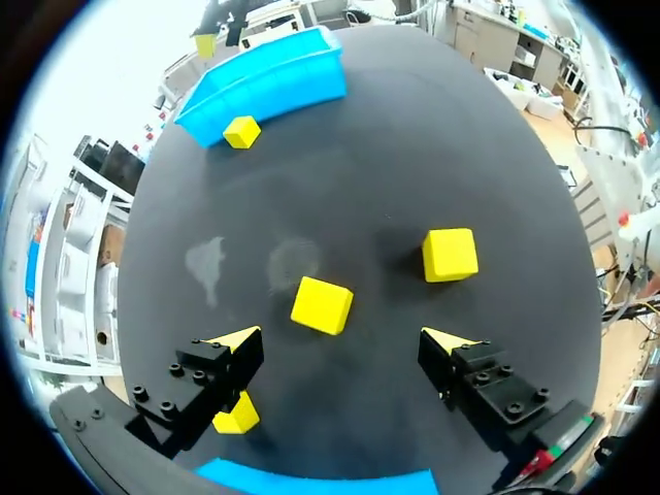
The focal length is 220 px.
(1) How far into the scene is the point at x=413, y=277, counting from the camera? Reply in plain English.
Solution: That's 6.1 inches.
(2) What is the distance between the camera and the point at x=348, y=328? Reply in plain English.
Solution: 6.0 inches.
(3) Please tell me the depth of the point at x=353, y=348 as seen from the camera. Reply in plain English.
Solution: 5.8 inches or so.
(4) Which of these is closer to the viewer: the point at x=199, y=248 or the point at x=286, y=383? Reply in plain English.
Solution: The point at x=286, y=383.
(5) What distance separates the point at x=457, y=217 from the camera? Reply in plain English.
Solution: Maybe 6.3 inches.
